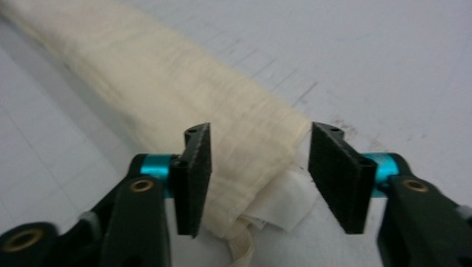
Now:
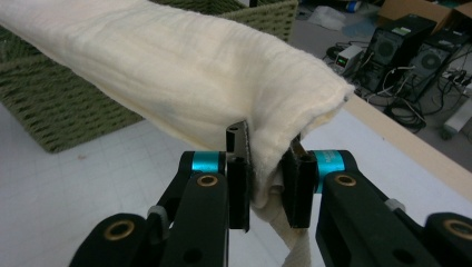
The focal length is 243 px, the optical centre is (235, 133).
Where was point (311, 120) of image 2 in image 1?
moved
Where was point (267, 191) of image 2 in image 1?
moved
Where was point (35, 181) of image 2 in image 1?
out of view
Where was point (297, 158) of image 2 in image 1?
on the gripper
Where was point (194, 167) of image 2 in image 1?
on the gripper
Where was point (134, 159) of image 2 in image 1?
out of view
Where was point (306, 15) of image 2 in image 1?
out of view
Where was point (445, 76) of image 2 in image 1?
out of view
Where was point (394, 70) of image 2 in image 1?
out of view
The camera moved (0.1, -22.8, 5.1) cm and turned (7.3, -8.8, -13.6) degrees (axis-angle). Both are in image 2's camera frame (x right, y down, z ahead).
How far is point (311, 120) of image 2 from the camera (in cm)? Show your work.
Same point in image 1: it moved, so can't triangulate
Depth ≈ 9.1 cm
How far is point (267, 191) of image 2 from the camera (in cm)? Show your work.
Same point in image 1: it moved, so can't triangulate
Depth ≈ 9.0 cm
